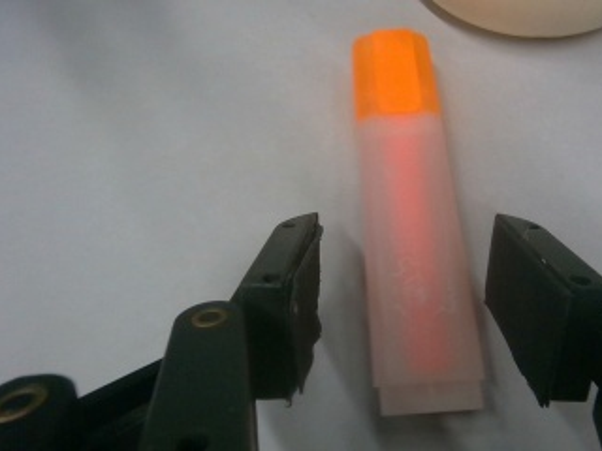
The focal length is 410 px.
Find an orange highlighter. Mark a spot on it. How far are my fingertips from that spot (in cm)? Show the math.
Where the fingertips would meet: pixel (396, 248), depth ≈ 11.2 cm
Orange highlighter: pixel (412, 233), depth ≈ 10.5 cm
Ahead = object depth - fingertip depth = 10.5 - 11.2 = -0.7 cm
Right of the fingertips ≈ 0.4 cm
Down from the fingertips ≈ -0.4 cm
Total distance = sqrt(ahead^2 + right^2 + down^2) = sqrt((-0.7)^2 + 0.4^2 + (-0.4)^2) = 0.9 cm
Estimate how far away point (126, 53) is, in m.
0.153
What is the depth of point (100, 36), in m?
0.157
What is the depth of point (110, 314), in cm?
11.3
